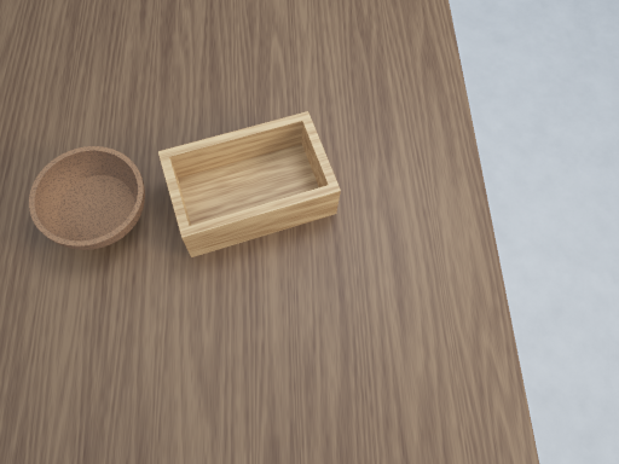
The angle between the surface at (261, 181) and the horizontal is 0°.
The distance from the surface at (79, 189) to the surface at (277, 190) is 6.1 inches.
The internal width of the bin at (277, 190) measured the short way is 2.3 inches.
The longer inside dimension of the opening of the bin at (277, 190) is 4.1 inches.
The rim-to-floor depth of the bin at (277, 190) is 1.3 inches.
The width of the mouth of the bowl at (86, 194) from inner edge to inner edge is 2.9 inches.
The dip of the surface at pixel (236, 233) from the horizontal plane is 90°.
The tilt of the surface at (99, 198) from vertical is 90°.
